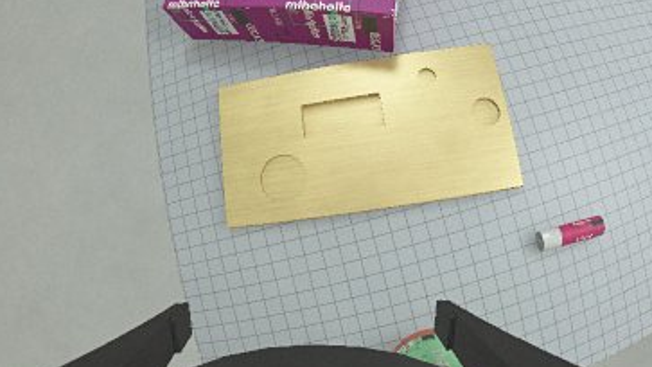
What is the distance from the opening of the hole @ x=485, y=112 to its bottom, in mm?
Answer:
Roughly 4 millimetres
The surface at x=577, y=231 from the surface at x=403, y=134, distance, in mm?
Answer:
Roughly 137 millimetres
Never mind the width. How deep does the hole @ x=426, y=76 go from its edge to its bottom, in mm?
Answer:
Roughly 4 millimetres
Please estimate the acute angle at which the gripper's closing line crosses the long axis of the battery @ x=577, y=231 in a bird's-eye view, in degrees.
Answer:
Roughly 8 degrees
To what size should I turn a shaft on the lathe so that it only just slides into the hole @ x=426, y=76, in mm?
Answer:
Roughly 13 millimetres
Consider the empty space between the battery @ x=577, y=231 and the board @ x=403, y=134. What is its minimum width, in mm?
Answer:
Roughly 32 millimetres
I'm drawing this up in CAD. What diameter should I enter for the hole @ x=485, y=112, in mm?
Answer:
Roughly 21 millimetres
